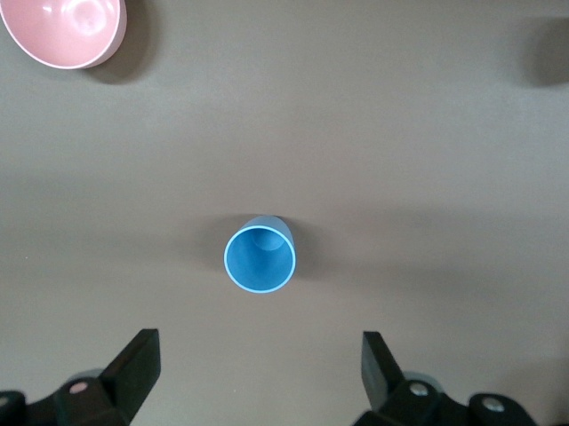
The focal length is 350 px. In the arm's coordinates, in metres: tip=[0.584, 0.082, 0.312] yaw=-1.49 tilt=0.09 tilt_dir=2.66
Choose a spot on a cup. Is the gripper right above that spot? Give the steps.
Cup: at (260, 257)
Spot straight below the gripper: (288, 213)
Error right in the picture ≈ -0.038 m
Error up in the picture ≈ -0.056 m
Picture right, in the arm's axes = (cos(yaw), sin(yaw)) = (cos(-1.49), sin(-1.49)) = (0.081, -0.997)
Picture up, in the arm's axes = (-sin(yaw), cos(yaw)) = (0.997, 0.081)
Move = error right × picture right + error up × picture up = -0.038 × (0.081, -0.997) + (-0.056) × (0.997, 0.081) = (-0.059, 0.033) m
Target = tip + move = (0.584, 0.082) + (-0.059, 0.033) = (0.525, 0.115) m
Length of the move = √((-0.059)² + 0.033²) = 0.068 m
Lined up (within 0.02 m)? 0.068 ≥ 0.02, so no
